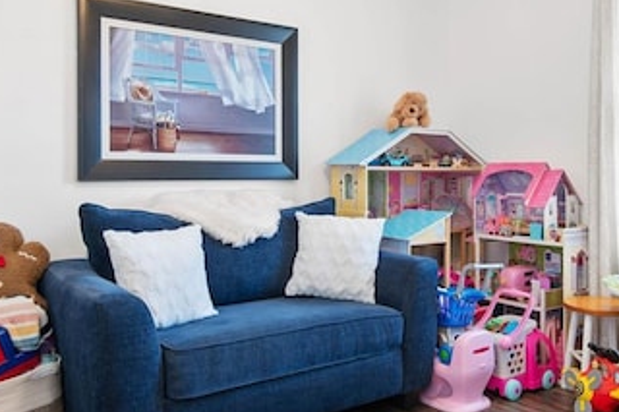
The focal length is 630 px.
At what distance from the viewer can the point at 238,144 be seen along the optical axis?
327 centimetres

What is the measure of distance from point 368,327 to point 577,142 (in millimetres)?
1599

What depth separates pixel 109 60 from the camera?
2.87 m

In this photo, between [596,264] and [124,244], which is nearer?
[124,244]

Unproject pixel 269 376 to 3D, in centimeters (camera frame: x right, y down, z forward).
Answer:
(-14, 63, 237)

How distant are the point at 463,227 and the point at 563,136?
2.70 feet

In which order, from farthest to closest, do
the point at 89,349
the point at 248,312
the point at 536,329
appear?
1. the point at 536,329
2. the point at 248,312
3. the point at 89,349

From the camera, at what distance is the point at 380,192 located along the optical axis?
3.65 m

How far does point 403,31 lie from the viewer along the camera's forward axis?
3.89 meters

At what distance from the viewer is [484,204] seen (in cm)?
357

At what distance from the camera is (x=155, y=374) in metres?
2.15

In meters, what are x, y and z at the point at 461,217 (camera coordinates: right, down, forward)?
(0.95, 0.07, 3.86)

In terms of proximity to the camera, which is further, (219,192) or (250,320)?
(219,192)

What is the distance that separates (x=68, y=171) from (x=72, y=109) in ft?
0.90

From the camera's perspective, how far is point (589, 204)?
3086mm

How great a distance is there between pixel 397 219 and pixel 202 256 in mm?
1195

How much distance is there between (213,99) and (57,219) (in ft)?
3.05

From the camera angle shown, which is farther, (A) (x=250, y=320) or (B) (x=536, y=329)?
(B) (x=536, y=329)

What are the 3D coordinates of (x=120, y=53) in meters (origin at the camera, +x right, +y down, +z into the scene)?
(-0.86, -0.71, 2.90)

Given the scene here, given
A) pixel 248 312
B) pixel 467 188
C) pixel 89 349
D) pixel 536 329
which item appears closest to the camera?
pixel 89 349

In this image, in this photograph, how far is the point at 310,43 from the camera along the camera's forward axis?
3.51 m

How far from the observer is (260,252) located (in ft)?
9.69

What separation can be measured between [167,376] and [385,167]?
172cm
